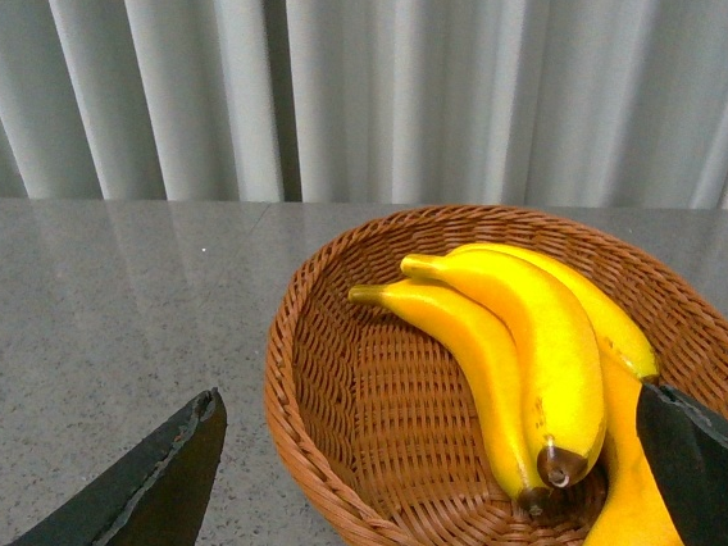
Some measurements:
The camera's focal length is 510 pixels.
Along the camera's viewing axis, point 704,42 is 54.0 centimetres out.
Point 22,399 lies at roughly 33.1 centimetres from the camera.
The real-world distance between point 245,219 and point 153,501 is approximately 53.3 centimetres.
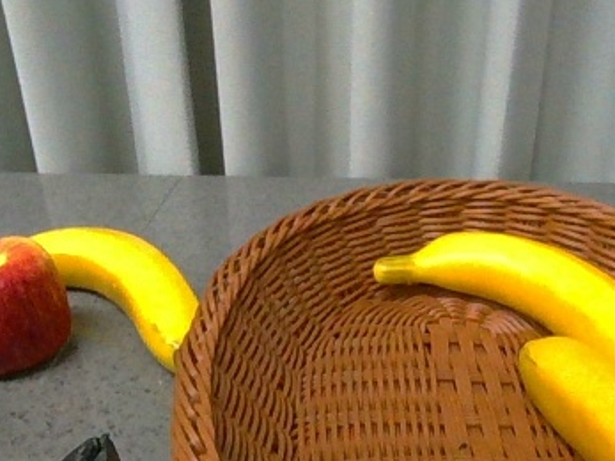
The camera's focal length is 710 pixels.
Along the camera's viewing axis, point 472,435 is 31.2 centimetres out.
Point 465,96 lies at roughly 63.6 centimetres from the camera.
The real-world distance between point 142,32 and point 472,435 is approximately 45.1 centimetres.
